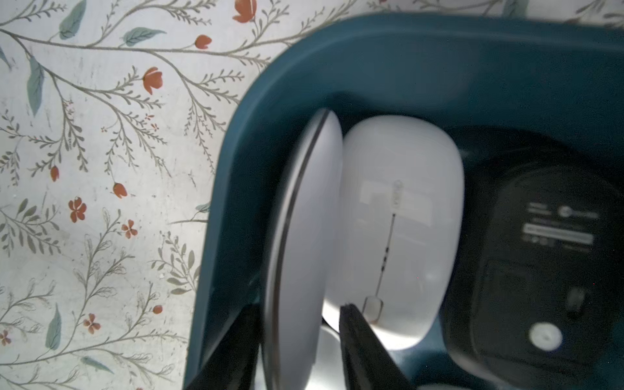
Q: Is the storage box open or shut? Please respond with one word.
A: Open
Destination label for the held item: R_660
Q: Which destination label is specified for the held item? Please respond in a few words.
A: R_660
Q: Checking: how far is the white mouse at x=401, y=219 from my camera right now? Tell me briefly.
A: Approximately 8.9 cm.
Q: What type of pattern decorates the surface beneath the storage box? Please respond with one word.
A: Floral
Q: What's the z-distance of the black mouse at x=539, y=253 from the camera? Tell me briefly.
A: 8.3 cm.
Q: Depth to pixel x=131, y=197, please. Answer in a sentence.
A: I'd say 14.8 cm.
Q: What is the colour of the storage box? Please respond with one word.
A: Teal
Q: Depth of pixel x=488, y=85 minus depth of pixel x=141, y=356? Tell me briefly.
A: Something like -8.1 cm.
